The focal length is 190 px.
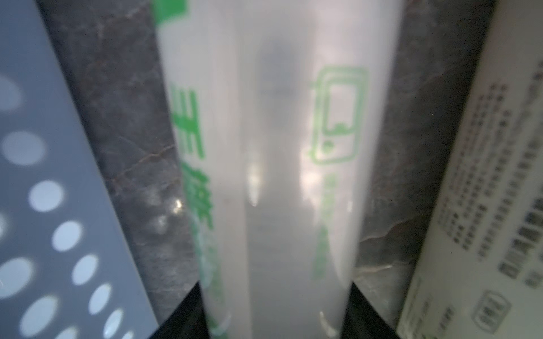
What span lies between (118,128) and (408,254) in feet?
0.465

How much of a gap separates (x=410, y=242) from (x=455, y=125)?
5.3cm

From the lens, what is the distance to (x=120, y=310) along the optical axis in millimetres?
86

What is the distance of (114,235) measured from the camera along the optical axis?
0.279ft

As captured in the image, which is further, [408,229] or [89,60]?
[408,229]

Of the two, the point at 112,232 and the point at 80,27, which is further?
the point at 112,232

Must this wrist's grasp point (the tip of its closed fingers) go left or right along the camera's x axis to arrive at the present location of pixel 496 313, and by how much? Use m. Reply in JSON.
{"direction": "right", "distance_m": 0.062}

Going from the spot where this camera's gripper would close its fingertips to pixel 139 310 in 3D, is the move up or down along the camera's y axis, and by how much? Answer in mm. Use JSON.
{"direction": "down", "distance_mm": 19}

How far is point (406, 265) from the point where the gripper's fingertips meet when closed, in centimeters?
6.9

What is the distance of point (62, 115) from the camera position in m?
0.065

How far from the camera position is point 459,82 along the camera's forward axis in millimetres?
68

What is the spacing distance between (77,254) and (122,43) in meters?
0.072

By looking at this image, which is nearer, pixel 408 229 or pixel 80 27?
pixel 80 27

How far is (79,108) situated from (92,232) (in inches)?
1.77

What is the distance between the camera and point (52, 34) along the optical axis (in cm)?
6.4

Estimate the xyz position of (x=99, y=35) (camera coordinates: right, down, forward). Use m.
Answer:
(-0.059, -0.041, 0.064)

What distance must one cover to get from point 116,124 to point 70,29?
0.030 metres

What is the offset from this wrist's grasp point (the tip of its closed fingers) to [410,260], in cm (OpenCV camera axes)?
(7.0, -0.6, 0.1)

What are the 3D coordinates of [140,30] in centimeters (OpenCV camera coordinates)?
(-4.4, -4.2, 6.4)

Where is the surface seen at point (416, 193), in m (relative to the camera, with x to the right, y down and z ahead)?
(0.063, 0.011, 0.083)

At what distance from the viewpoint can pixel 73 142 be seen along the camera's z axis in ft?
0.225

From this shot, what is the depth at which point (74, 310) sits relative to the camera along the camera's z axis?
0.219 ft

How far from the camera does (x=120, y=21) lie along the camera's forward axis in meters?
0.063

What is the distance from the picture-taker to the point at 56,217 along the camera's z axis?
6.2 cm

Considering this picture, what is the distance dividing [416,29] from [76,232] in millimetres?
135
